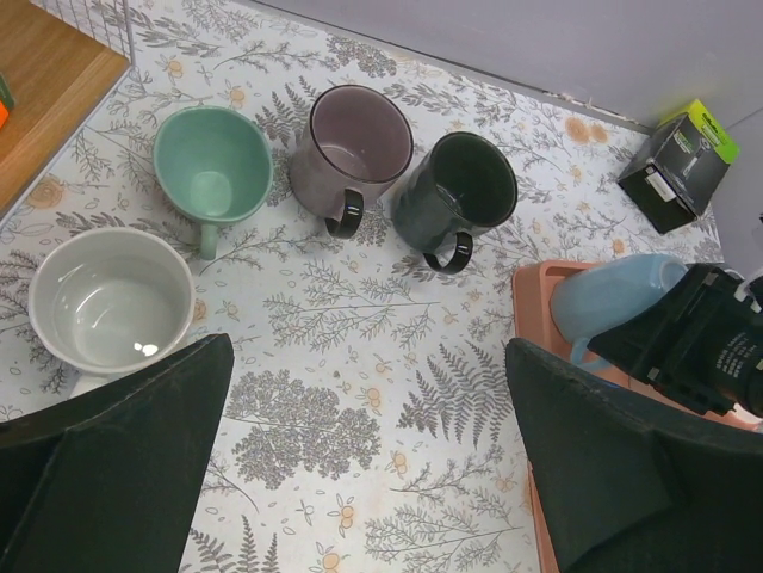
Query: In the camera frame (x right, y down, z forward), what are the coordinates of the green cup if the origin is placed at the point where the gripper's fingertips meet? Use inches.
Result: -5.2, -5.0, 9.5
Query: To reach the mug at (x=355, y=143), what x, y, z offset in inches should be added to the fingertip position? Axes are the camera's: x right, y down, z forward.
Result: -0.5, -6.1, 11.4
